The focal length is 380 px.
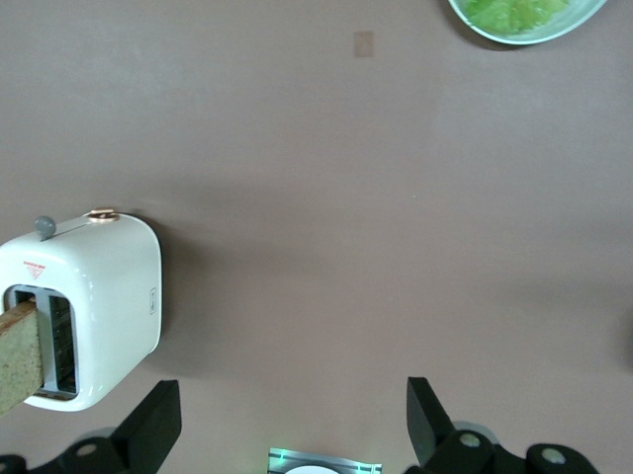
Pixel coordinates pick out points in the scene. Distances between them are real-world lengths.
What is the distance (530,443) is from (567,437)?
0.054 m

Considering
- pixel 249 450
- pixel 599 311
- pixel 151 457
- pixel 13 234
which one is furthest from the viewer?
pixel 249 450

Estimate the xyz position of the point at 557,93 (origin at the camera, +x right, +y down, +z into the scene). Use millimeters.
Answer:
(289, -180, 461)

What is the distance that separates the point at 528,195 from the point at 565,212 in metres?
0.054

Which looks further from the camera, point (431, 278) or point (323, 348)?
point (323, 348)

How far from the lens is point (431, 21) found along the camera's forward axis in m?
0.455

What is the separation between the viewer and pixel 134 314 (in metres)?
0.512

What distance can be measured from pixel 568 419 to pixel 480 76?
52.2cm

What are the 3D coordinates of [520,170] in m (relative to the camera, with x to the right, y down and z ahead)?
(0.259, -0.091, 0.490)

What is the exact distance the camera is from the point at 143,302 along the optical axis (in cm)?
53.2

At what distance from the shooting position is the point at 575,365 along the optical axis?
1.825ft

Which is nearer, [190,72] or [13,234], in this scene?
[190,72]

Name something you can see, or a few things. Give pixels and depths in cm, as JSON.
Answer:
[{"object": "white toaster", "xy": [84, 311], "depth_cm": 43.1}, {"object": "bread slice", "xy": [18, 355], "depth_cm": 42.2}]

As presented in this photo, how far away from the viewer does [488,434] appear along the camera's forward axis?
1.984 feet

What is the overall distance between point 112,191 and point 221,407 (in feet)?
1.285

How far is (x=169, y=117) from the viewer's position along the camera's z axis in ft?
1.704

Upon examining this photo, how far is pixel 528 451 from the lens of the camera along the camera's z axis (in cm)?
9.9

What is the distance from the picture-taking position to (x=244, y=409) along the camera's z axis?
64.3 cm
